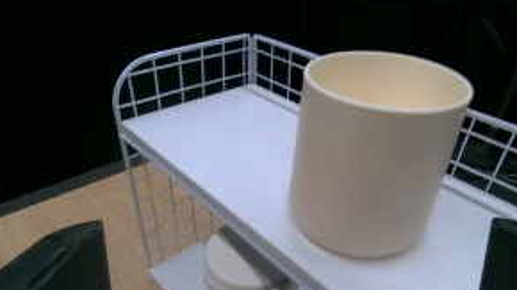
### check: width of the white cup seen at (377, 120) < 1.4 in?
nope

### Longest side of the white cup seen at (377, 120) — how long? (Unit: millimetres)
~117 mm

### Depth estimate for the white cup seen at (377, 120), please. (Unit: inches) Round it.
~6 in

